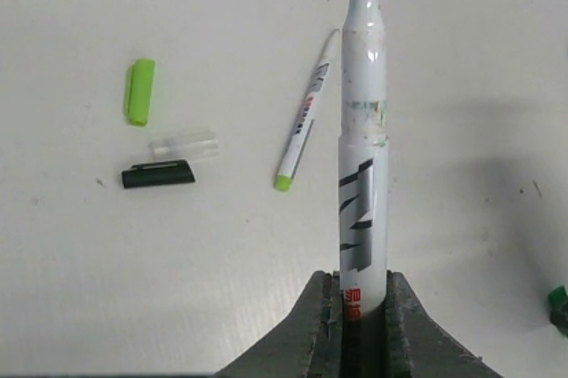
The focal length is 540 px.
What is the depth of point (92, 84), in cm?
32.8
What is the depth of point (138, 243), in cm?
32.1
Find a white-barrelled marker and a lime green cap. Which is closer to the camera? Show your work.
White-barrelled marker: at (363, 61), depth ≈ 9.6 cm
Lime green cap: at (138, 102), depth ≈ 32.9 cm
Compare the depths: 9.6 < 32.9
Answer: white-barrelled marker
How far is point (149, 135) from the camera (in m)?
0.335
